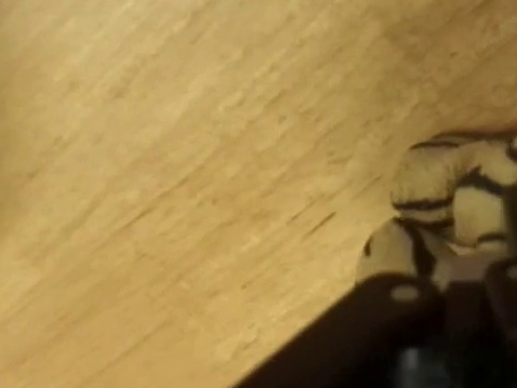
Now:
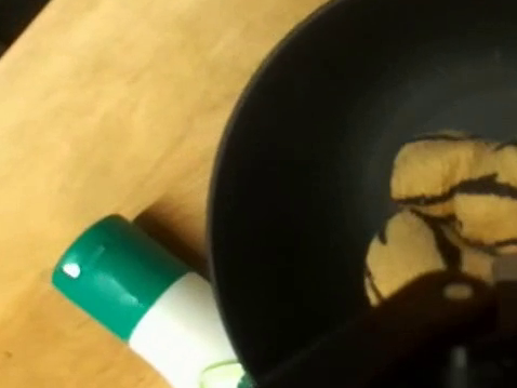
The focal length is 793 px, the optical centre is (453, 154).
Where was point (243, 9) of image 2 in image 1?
out of view
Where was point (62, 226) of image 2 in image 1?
out of view
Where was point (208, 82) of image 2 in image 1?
out of view
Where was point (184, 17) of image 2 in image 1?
out of view
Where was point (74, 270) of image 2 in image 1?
out of view
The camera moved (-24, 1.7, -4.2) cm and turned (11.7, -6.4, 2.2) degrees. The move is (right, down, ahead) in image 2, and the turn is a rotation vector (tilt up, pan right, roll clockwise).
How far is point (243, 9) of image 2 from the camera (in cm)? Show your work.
Match in image 1: out of view, so can't triangulate
Depth by eye ~ 30.1 cm
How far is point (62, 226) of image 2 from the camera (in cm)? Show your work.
Match in image 1: out of view, so can't triangulate
Depth by eye ~ 33.1 cm
